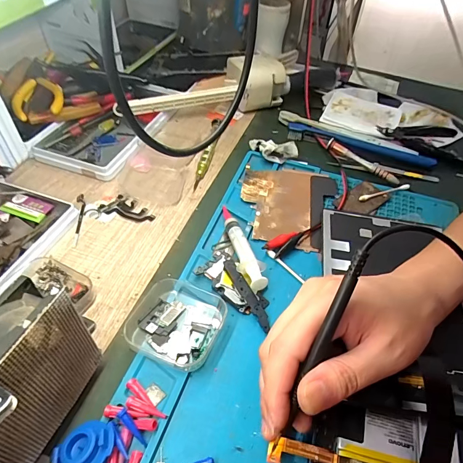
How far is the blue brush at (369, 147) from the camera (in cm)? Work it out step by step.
Edge pixels: (289, 122), (435, 166)
True size across the line of sight ~ 19.2 cm
Size in pixels = sqrt((435 - 289)**2 + (166 - 122)**2) = 152 px
Focal length ~ 350 px
Distance = focal length * true size / size in pixels = 350 * 19.2 / 152 = 44.2 cm
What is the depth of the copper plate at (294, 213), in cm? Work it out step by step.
Edge pixels: (240, 194), (336, 194)
True size across the line of sight ~ 10.0 cm
Size in pixels = 336 - 240 = 96 px
Distance = focal length * true size / size in pixels = 350 * 10.0 / 96 = 36.5 cm
